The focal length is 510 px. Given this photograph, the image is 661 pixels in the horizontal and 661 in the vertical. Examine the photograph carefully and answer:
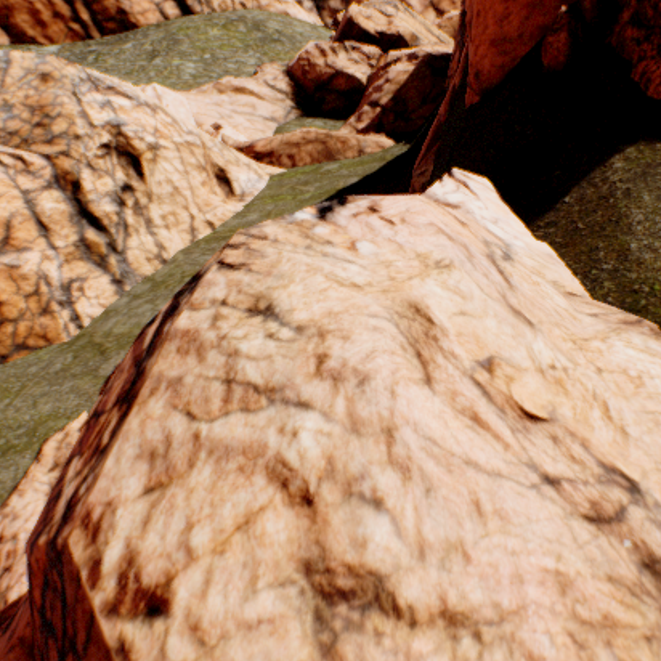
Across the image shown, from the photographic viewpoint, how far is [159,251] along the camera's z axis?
17277 millimetres

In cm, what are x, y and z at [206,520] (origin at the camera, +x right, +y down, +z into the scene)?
(-51, 80, 238)

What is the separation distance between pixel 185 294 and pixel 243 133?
26877mm

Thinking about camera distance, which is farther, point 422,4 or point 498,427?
point 422,4

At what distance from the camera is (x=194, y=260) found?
17.0m

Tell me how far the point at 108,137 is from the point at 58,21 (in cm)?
4218

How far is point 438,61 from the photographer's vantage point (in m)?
26.8

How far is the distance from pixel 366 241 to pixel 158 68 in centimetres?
4215

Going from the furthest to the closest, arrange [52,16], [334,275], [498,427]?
1. [52,16]
2. [334,275]
3. [498,427]

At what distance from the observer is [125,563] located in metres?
2.41

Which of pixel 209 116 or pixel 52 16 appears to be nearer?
pixel 209 116

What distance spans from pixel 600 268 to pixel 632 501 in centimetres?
283

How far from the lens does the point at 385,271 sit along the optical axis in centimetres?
321

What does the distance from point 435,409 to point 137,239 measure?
16076mm

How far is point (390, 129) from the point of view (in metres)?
25.3

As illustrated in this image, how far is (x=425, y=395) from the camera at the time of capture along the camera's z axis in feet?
8.42

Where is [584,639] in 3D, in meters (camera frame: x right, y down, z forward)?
(1.10, 1.32, 2.19)

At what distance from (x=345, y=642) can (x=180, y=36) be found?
174ft

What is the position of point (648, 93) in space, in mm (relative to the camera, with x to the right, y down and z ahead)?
(3939, -2932, 5660)

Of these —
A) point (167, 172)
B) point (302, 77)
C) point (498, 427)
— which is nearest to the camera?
point (498, 427)

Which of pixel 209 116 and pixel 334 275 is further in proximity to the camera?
pixel 209 116

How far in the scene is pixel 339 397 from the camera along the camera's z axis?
248 cm

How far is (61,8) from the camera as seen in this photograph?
1881 inches
